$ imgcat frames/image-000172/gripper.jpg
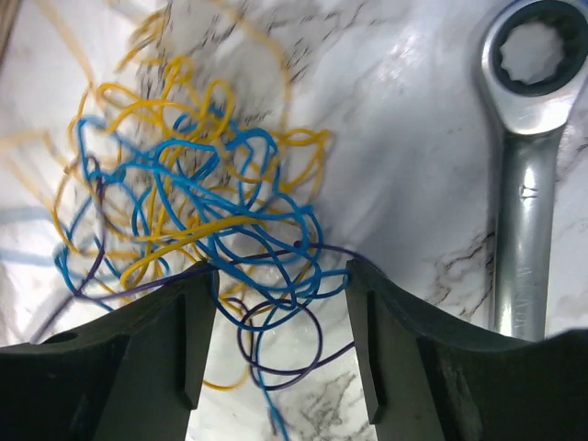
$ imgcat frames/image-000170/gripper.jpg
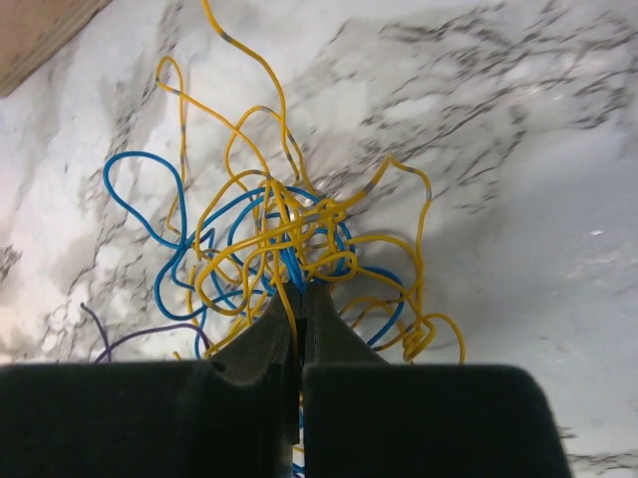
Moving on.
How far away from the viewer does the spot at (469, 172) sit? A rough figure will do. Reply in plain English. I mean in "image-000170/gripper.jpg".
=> Maybe 132mm.
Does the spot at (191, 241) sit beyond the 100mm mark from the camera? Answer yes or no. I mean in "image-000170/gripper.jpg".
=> Yes
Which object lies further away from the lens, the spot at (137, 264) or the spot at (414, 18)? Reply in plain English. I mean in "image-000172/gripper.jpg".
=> The spot at (137, 264) is the more distant one.
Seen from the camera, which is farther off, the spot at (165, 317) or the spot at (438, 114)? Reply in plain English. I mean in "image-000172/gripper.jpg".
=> I think the spot at (438, 114).
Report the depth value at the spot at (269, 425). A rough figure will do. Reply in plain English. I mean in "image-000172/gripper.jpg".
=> It's about 190mm away.
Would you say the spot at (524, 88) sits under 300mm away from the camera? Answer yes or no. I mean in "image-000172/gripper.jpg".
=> Yes
